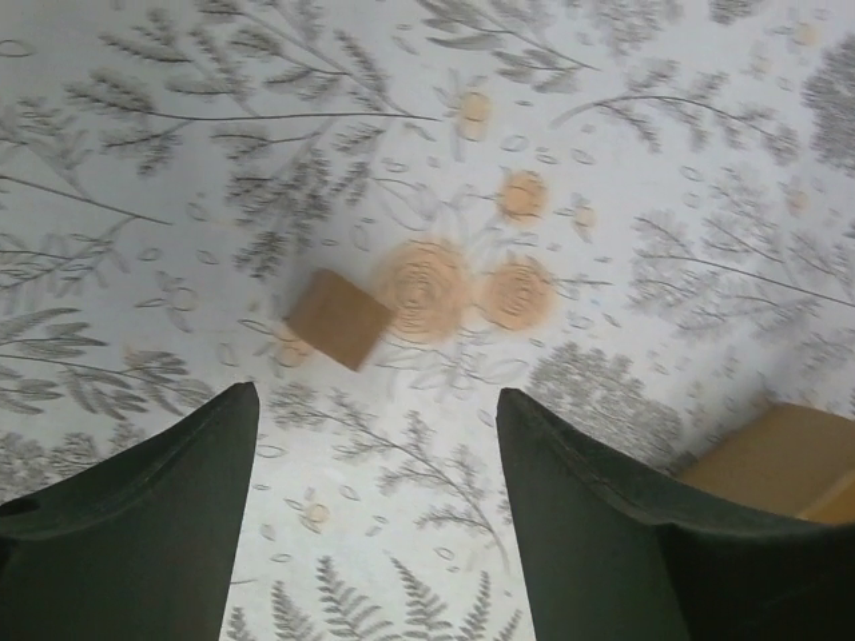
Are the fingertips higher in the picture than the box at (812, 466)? yes
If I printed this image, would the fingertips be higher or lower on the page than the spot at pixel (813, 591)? higher
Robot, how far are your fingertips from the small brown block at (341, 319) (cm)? 5.8
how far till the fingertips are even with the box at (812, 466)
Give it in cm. 2.6
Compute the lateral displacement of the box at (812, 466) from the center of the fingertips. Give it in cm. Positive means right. 17.9
